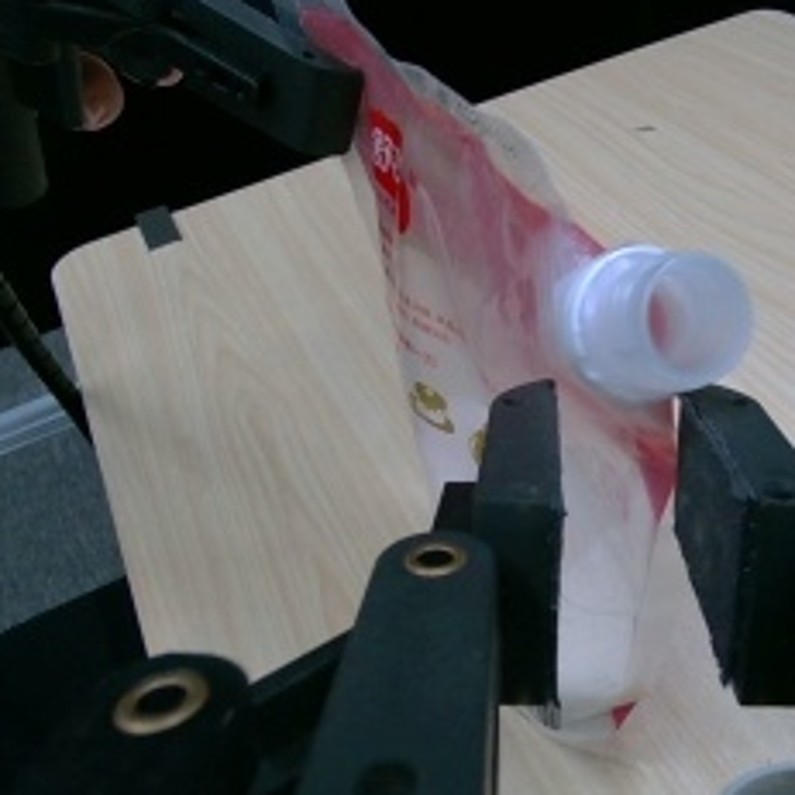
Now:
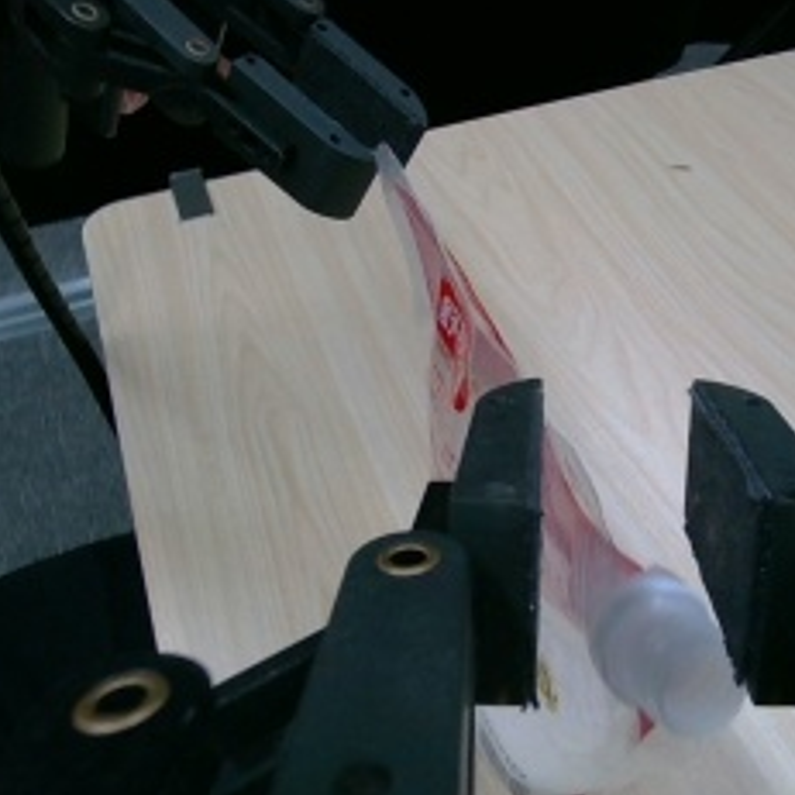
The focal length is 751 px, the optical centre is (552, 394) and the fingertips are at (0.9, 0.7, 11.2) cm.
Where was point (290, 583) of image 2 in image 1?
[297, 612]
